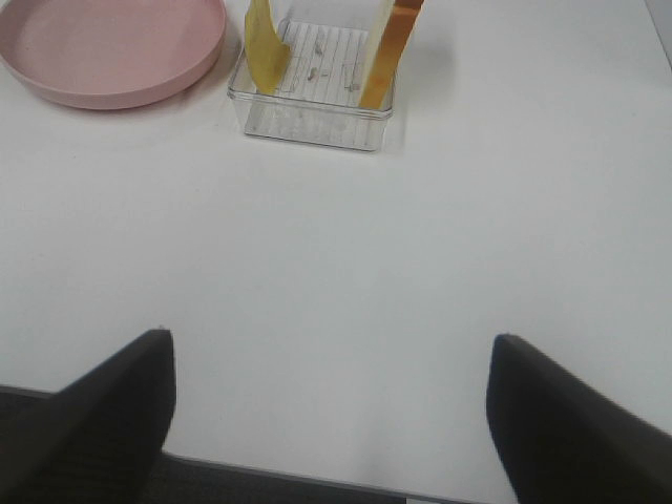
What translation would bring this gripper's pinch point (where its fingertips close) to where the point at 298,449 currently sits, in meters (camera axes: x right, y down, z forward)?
(-0.022, 0.095, 0.188)

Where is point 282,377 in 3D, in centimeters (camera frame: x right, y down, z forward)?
(-3.4, 9.1, 33.2)

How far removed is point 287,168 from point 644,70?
0.369 meters

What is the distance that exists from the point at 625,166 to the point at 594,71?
0.401 ft

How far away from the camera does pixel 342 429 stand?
316mm

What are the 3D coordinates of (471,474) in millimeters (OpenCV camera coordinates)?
(78, 139, 306)

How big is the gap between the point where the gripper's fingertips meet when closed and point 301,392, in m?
0.219

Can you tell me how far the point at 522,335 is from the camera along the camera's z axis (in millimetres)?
356

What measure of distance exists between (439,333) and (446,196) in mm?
119

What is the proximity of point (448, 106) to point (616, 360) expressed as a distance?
0.253m

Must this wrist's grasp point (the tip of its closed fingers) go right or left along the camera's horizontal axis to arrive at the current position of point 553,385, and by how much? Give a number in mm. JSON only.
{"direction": "right", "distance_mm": 39}

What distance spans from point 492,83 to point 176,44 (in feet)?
0.990

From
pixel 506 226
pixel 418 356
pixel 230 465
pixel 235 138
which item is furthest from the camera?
pixel 235 138

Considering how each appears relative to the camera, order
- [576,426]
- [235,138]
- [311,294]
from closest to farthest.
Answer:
[576,426] → [311,294] → [235,138]

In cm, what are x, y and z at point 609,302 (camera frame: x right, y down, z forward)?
(19.2, 4.9, 37.3)

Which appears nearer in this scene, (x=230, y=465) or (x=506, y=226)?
(x=230, y=465)

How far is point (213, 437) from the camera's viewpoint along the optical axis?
0.311m

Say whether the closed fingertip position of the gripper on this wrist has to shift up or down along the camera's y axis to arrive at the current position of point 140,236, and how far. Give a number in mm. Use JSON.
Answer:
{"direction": "up", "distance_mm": 29}

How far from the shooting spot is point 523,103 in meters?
0.487

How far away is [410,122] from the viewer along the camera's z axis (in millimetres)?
467

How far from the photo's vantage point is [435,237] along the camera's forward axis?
15.65 inches

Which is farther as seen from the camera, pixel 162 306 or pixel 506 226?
pixel 506 226

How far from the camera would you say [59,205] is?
399 millimetres

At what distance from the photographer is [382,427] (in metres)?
0.318

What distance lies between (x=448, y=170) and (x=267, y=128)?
0.156 meters

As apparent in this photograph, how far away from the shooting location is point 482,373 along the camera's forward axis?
0.340 meters

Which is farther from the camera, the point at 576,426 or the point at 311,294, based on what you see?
the point at 311,294
